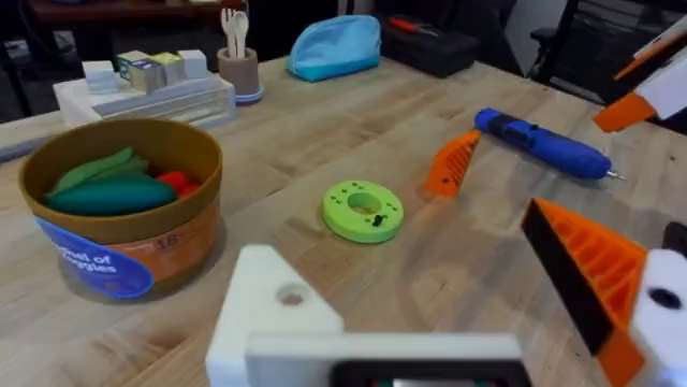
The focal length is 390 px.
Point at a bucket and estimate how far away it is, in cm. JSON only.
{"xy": [136, 253], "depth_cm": 27.3}
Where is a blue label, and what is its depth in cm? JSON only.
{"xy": [115, 274], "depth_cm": 28.4}
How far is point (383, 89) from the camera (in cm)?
73.4
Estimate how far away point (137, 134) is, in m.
0.354
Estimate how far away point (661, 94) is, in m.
0.309
